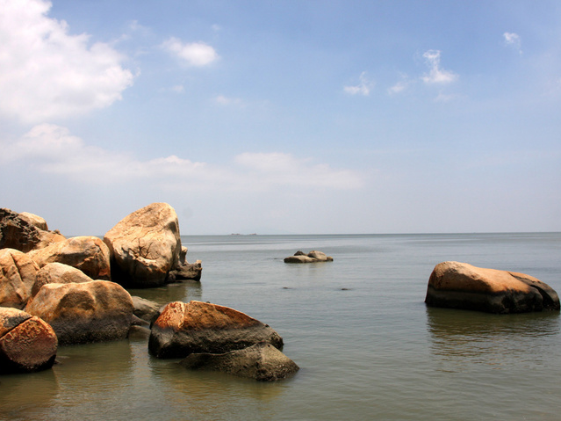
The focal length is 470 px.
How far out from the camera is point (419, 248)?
79599 millimetres

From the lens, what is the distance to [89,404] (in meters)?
7.88

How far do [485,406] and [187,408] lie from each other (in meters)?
4.93

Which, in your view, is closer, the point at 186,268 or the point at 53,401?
the point at 53,401

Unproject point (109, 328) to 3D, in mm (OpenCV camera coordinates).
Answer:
(-4522, 3109, 12326)

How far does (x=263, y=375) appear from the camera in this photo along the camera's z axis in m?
9.08

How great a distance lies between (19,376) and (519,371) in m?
10.1

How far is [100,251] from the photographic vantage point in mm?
20680

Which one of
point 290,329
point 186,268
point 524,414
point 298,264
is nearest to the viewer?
point 524,414

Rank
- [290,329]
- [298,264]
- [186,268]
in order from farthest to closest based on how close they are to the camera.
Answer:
[298,264] > [186,268] > [290,329]

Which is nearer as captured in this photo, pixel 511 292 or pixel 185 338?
pixel 185 338

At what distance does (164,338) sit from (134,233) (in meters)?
14.6

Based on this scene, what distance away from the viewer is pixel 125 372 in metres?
9.77

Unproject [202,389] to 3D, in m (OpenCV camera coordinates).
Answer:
(-1.44, 3.29, 8.63)

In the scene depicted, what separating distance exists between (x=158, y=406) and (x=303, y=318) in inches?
337

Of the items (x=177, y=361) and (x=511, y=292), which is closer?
(x=177, y=361)

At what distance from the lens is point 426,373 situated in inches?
378

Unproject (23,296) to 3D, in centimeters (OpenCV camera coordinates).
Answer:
(-732, 245, 1322)

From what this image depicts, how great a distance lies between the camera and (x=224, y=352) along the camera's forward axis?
419 inches

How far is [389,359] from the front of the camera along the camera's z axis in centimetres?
1073

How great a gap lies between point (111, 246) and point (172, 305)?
43.4 feet

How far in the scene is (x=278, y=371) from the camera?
922 centimetres

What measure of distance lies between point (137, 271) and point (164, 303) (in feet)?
16.1
